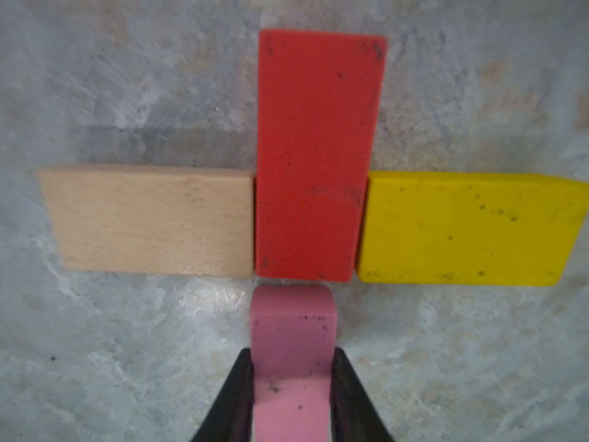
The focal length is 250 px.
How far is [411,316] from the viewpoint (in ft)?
0.33

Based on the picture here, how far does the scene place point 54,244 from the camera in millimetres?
90

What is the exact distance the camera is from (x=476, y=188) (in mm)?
69

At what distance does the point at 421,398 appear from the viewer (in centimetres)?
11.3

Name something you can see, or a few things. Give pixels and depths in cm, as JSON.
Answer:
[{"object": "bare wood block", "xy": [147, 221], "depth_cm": 7.3}, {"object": "yellow block", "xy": [469, 230], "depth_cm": 7.3}, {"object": "flat red wooden block", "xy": [316, 153], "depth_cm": 6.6}, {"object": "flat pink wooden block", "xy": [293, 318], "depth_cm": 7.8}]

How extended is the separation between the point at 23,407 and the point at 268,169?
0.523 feet

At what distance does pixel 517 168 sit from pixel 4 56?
161 mm

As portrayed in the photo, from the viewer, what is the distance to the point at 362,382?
11.0 centimetres

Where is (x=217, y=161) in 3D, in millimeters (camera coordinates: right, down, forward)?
(-25, -18, 81)

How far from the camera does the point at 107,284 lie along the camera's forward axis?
0.10 m

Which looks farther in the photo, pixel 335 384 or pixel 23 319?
pixel 23 319

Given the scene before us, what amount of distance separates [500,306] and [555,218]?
0.139 ft

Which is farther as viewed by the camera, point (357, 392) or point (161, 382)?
point (161, 382)

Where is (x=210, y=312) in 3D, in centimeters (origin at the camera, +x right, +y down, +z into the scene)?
(-3.4, 3.4, 9.9)

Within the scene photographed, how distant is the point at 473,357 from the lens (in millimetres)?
106

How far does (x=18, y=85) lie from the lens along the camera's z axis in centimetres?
7.4

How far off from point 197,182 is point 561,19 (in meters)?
0.11
